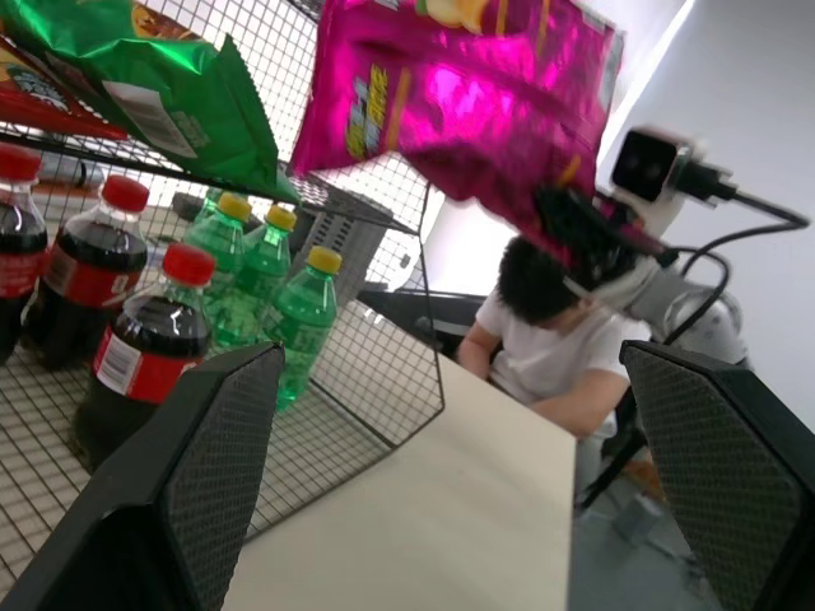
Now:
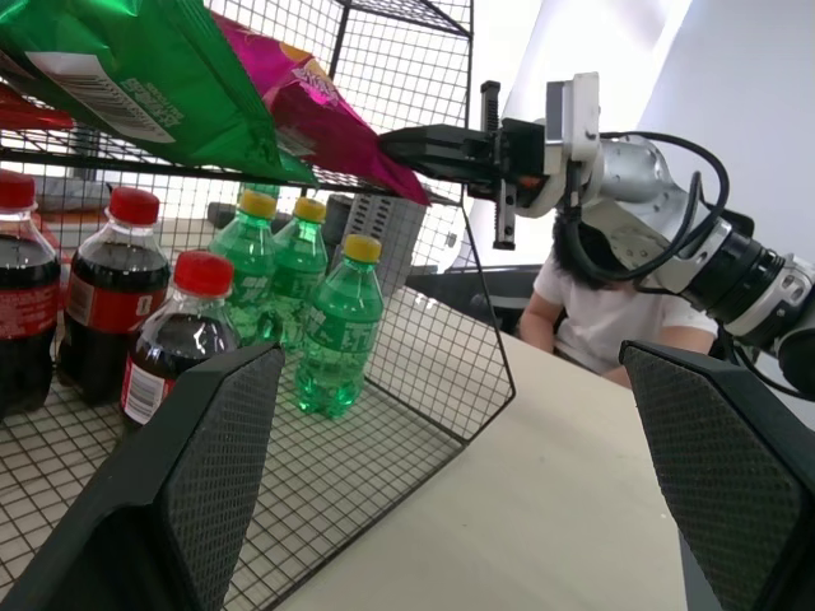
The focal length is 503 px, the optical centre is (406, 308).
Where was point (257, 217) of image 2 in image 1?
[232, 217]
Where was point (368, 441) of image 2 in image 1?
[307, 435]
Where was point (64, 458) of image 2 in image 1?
[23, 416]
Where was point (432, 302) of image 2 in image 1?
[380, 317]
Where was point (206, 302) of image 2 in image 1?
[185, 289]
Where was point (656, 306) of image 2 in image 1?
[583, 348]
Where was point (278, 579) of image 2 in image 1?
hidden
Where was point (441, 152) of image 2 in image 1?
moved
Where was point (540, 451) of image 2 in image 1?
[460, 463]
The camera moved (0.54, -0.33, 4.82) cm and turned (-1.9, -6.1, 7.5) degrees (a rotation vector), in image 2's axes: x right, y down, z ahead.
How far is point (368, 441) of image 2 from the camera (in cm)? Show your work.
Match in image 1: (307, 435)
Lens distortion: small
With the camera's turn undone = (307, 435) rotated by (1.9, 6.1, -7.5) degrees = (378, 424)
Disparity in y = 424 - 441 = -17 px
Pixels from centre = 424 - 308 = 116 px
Depth = (focal length * move down - pixels from centre * move ahead) / disparity = (503 * (-0.33) - 116 * 4.82) / (-17) = (-165.99 - 559.12) / (-17) = -725.11 / (-17) = 42.7 cm
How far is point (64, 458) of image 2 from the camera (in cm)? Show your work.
Match in image 1: (23, 416)
Lens distortion: small
With the camera's turn undone = (23, 416) rotated by (1.9, 6.1, -7.5) degrees = (118, 434)
Disparity in x = 118 - 64 = 54 px
Pixels from centre = 118 - 406 = -288 px
Depth = (focal length * move right - pixels from centre * move ahead) / disparity = (503 * 0.54 - (-288) * 4.82) / 54 = (271.62 - (-1388.16)) / 54 = 1659.78 / 54 = 30.7 cm
